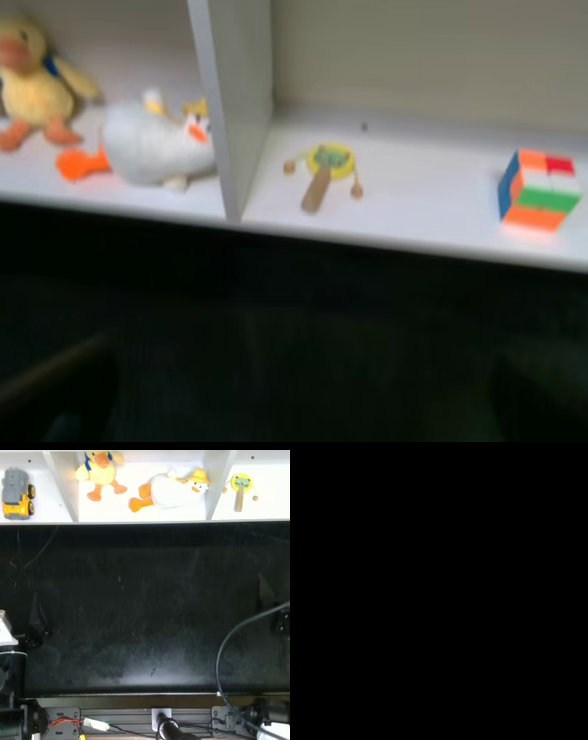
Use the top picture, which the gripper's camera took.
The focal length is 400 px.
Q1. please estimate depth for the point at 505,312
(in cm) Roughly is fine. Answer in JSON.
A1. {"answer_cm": 41}

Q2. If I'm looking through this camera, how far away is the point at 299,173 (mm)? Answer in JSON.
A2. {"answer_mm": 422}

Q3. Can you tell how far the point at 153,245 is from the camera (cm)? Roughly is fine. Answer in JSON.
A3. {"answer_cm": 47}

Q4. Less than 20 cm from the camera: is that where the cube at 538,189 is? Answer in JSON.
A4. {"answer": false}

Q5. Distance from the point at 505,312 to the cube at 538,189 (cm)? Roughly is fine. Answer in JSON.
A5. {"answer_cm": 14}

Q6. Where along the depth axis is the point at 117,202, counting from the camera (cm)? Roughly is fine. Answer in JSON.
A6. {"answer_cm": 39}

